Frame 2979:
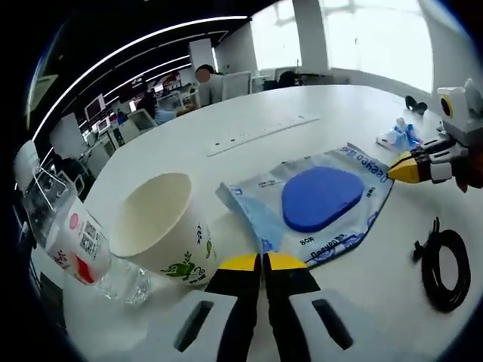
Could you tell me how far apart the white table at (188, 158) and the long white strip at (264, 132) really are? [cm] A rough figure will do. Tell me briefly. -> roughly 17 cm
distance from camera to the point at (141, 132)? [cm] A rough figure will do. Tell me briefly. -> About 157 cm.
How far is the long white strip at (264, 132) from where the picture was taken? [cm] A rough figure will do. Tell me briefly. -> 34 cm, roughly.
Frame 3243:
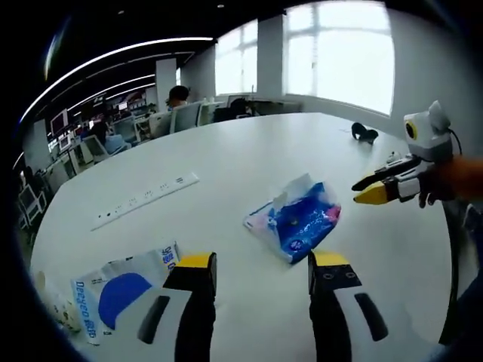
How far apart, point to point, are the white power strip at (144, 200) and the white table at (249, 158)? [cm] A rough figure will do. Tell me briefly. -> approx 29 cm
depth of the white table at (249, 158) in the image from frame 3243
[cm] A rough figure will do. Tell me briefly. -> Close to 44 cm.
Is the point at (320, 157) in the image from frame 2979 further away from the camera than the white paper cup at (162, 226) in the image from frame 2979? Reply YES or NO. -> YES
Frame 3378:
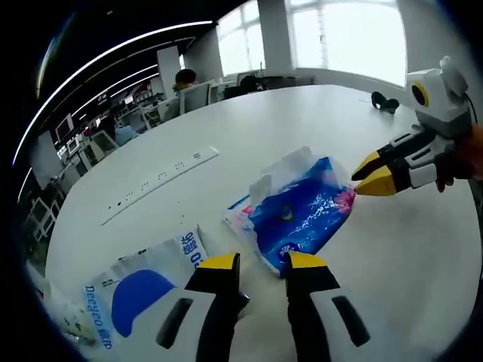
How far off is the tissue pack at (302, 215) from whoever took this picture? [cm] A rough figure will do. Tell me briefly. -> 16 cm.
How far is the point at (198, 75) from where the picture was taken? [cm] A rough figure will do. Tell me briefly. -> Its depth is about 433 cm.
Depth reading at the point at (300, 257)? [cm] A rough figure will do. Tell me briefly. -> 10 cm from the camera.
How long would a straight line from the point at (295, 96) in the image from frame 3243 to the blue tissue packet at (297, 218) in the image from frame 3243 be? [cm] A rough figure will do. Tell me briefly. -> Just about 252 cm.
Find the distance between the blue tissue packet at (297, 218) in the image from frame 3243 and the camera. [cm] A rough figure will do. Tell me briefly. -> About 23 cm.
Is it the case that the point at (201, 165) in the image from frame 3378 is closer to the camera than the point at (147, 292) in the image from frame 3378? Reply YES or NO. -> NO
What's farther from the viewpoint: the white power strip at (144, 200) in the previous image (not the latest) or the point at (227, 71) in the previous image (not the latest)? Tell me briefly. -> The point at (227, 71) in the previous image (not the latest) is deeper.
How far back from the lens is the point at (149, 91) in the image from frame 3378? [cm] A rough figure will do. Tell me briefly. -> Somewhere near 381 cm.
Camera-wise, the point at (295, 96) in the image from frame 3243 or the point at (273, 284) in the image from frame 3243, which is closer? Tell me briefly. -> The point at (273, 284) in the image from frame 3243 is closer.
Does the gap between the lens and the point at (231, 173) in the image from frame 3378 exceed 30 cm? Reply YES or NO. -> NO
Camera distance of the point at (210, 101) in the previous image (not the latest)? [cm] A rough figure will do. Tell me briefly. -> I'd estimate 296 cm.
